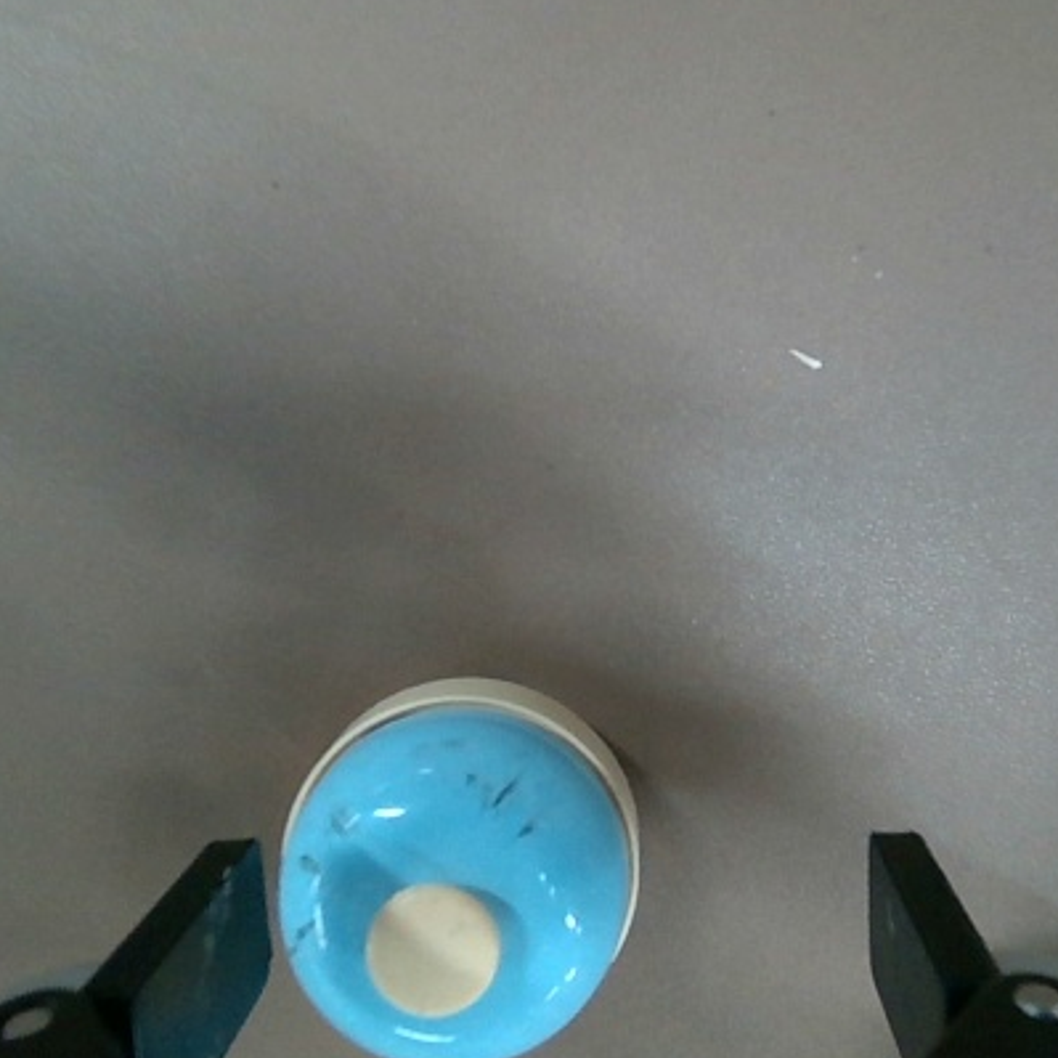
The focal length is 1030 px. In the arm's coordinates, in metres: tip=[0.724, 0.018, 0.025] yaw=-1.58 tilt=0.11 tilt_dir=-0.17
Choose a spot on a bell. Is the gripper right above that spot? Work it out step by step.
Bell: at (460, 908)
Where the gripper would land: (567, 854)
Offset right in the picture ≈ -0.016 m
Offset up in the picture ≈ -0.003 m
Picture right, in the arm's axes = (cos(yaw), sin(yaw)) = (cos(-1.58), sin(-1.58)) = (-0.009, -1.000)
Picture up, in the arm's axes = (-sin(yaw), cos(yaw)) = (1.000, -0.009)
Move = offset right × picture right + offset up × picture up = -0.016 × (-0.009, -1.000) + (-0.003) × (1.000, -0.009) = (-0.003, 0.016) m
Goal = tip + move = (0.724, 0.018) + (-0.003, 0.016) = (0.721, 0.034) m
Distance to move = √((-0.003)² + 0.016²) = 0.016 m
Lined up (within 0.02 m)? 0.016 < 0.02, so yes
